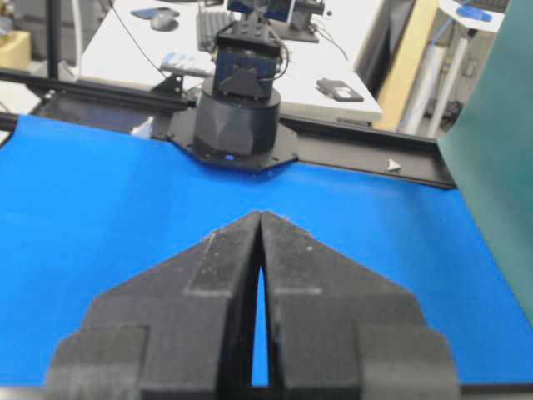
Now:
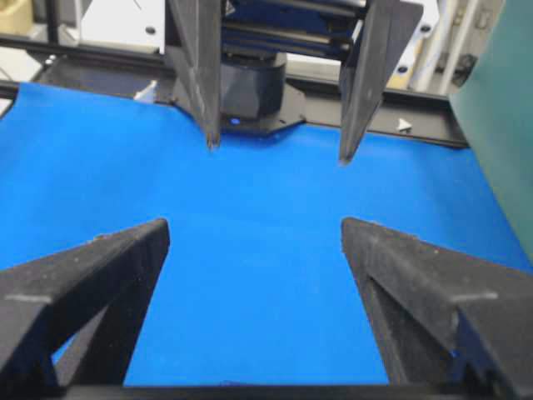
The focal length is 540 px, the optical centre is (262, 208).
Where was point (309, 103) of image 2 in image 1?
[302, 143]
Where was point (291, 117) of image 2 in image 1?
[284, 155]
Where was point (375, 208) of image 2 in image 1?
[365, 245]
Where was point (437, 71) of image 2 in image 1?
[425, 116]
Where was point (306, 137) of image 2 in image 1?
[299, 174]
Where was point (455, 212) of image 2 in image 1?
[443, 250]
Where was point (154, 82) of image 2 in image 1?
[151, 118]
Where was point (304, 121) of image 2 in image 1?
[296, 159]
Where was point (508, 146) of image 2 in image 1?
[494, 187]
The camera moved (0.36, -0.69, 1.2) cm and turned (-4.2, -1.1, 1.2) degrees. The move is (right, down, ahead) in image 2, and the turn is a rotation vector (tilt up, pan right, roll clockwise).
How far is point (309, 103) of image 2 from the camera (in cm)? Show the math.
Same point in image 1: (302, 143)
Lens distortion: small
Corrected for the turn = (302, 143) rotated by (4.2, 1.1, -1.2) degrees = (311, 101)
Parallax in x = 311 - 309 = 2 px, too small to triangulate
Depth: about 88.3 cm
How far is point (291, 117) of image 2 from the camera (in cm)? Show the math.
Same point in image 1: (284, 155)
Lens distortion: small
Corrected for the turn = (284, 155) rotated by (4.2, 1.1, -1.2) degrees = (293, 114)
Parallax in y = 114 - 117 = -3 px, too small to triangulate
Depth: about 78.6 cm
